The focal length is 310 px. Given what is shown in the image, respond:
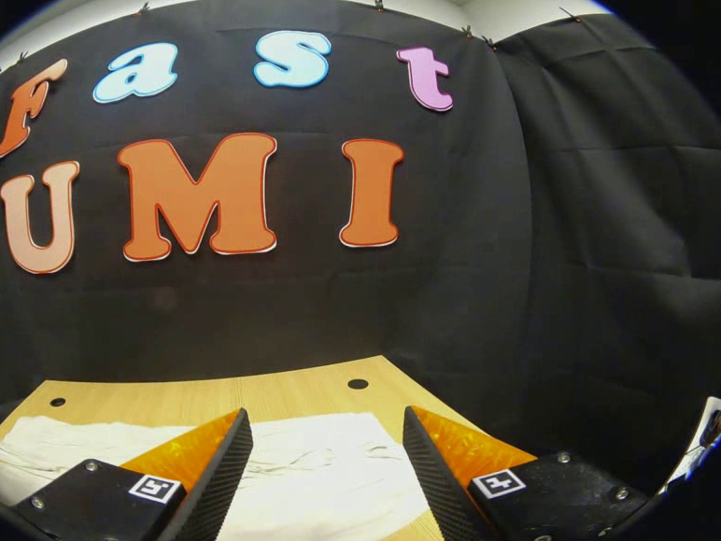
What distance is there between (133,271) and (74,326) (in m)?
0.268

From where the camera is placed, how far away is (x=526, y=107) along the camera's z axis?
67.9cm

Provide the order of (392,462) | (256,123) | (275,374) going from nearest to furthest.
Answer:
(392,462) → (256,123) → (275,374)

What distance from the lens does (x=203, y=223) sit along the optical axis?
0.566 metres

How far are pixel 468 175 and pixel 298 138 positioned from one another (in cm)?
50.7

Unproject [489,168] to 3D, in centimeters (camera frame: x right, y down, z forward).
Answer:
(39.1, -34.1, 78.5)

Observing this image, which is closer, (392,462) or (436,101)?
(392,462)

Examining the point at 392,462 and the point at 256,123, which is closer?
the point at 392,462

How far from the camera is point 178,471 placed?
68 mm

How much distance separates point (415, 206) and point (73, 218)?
2.866 ft

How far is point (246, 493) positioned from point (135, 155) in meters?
0.746

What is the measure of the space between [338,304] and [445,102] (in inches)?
30.03

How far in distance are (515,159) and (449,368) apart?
76.5cm

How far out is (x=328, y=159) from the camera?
66.3cm

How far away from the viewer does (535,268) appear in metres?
0.737

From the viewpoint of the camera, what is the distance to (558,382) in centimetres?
68.6

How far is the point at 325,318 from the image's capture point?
2.562ft

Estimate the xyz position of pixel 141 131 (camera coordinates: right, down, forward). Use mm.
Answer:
(-449, -351, 446)

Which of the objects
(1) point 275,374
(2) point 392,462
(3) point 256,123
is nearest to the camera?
(2) point 392,462

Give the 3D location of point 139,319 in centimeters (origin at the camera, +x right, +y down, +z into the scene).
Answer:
(-52.6, 12.9, 56.7)

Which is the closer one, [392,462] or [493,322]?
[392,462]

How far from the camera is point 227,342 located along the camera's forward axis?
679 millimetres

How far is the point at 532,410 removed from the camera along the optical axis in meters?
0.736
